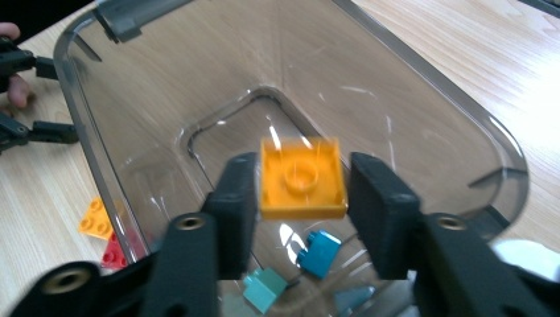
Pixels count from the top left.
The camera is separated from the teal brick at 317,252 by 22.0 centimetres.
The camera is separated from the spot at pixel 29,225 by 26.4 centimetres.
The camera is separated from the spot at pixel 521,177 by 11.6 centimetres.
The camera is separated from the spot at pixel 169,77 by 25.0 centimetres.
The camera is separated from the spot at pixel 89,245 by 25.1 centimetres.
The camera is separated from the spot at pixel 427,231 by 6.8 centimetres.
